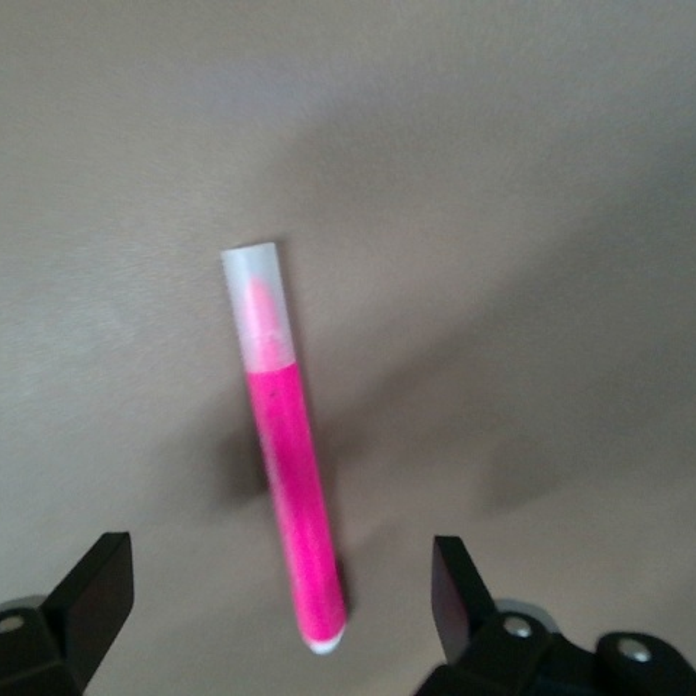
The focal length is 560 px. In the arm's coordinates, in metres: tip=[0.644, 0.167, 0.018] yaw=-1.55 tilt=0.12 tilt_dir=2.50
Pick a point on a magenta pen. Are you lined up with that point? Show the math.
Magenta pen: at (284, 467)
Going straight down, the gripper lands at: (291, 534)
Gap right in the picture ≈ -0.001 m
Gap up in the picture ≈ 0.023 m
Picture right, in the arm's axes = (cos(yaw), sin(yaw)) = (cos(-1.55), sin(-1.55)) = (0.021, -1.000)
Picture up, in the arm's axes = (-sin(yaw), cos(yaw)) = (1.000, 0.021)
Move = gap right * picture right + gap up * picture up = -0.001 * (0.021, -1.000) + 0.023 * (1.000, 0.021) = (0.023, 0.001) m
Target = tip + move = (0.644, 0.167) + (0.023, 0.001) = (0.667, 0.168) m
Distance to move = sqrt(0.023^2 + 0.001^2) = 0.023 m
Lined up (within 0.02 m)? 0.023 >= 0.02, so no
